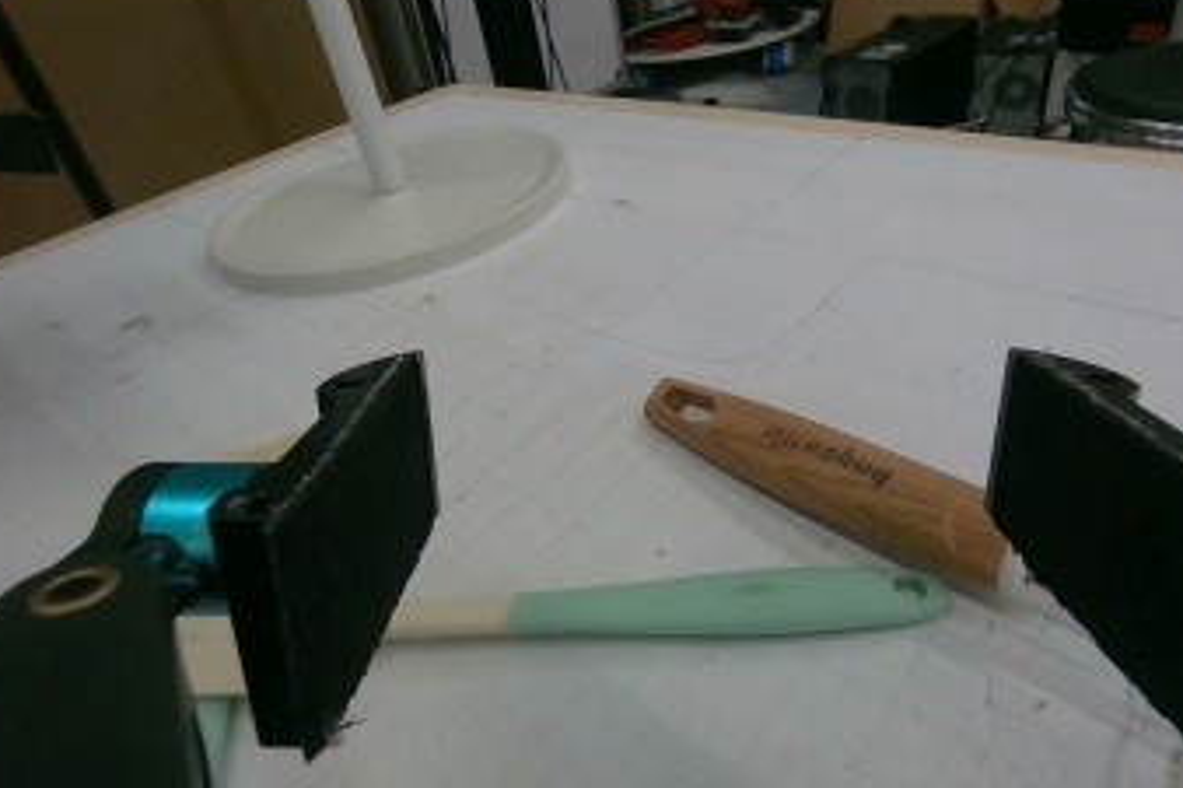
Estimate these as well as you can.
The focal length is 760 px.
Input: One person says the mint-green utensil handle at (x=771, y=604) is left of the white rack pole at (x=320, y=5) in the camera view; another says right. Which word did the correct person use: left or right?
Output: Right.
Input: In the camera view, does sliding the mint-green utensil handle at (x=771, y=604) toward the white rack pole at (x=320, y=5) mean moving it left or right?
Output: Left.
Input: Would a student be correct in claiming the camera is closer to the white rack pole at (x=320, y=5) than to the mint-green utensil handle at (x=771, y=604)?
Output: No.
